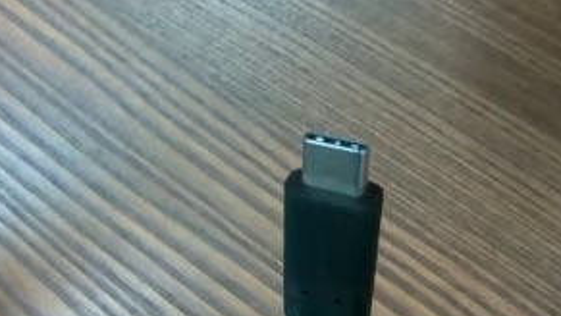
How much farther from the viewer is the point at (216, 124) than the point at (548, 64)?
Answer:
3.4 centimeters
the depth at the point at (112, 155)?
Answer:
22.1 centimeters
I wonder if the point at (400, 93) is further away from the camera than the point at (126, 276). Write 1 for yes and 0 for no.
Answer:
0
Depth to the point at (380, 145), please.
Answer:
19.1 centimeters
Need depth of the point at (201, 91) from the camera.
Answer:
20.9 centimeters
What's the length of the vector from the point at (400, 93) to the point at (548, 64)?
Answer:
4.4 centimeters
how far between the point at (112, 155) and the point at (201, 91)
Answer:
4.0 centimeters
